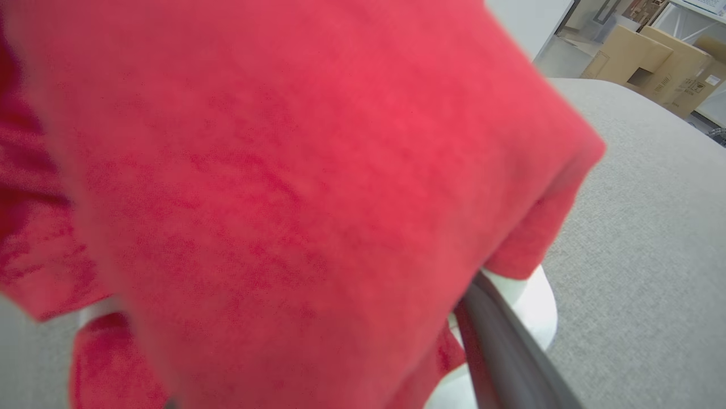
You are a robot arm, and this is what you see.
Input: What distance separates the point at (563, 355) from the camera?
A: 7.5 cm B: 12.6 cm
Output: B
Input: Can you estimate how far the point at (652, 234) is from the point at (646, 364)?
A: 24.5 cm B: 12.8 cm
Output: B
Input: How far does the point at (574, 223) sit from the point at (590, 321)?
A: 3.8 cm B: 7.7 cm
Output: B
